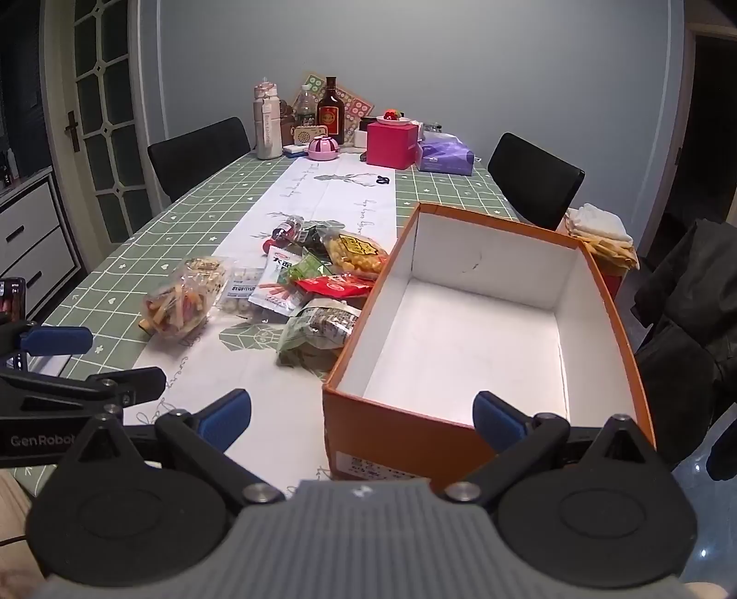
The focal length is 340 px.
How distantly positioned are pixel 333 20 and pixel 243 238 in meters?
0.902

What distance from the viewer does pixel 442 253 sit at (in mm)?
405

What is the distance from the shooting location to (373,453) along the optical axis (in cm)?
20.4

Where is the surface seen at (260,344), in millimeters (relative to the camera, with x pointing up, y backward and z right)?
(-35, -361, -110)

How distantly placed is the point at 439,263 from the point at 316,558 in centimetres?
39.8

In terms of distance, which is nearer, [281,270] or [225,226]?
[281,270]

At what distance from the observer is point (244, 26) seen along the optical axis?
2.825 ft

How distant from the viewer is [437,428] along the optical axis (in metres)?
0.169

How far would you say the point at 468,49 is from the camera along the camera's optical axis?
859mm

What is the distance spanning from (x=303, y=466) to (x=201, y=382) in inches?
5.46

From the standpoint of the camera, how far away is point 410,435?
180 millimetres

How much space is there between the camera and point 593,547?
1.41 inches

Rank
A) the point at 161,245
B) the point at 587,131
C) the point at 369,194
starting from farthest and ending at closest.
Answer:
the point at 587,131 > the point at 369,194 > the point at 161,245

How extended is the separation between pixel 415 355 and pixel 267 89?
2.876 ft

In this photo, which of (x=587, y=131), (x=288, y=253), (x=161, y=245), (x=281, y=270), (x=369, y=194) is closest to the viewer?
(x=281, y=270)

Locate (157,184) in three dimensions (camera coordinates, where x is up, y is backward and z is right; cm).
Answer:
(58.0, -130.2, -93.4)

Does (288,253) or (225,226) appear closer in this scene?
(288,253)

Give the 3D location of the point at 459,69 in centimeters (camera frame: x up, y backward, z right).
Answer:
(80.3, -90.9, 32.1)

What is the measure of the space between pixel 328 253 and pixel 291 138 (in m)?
0.783

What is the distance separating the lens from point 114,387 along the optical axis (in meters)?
0.117

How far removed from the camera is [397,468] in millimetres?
207

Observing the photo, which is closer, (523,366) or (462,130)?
(523,366)

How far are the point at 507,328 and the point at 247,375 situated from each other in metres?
0.295
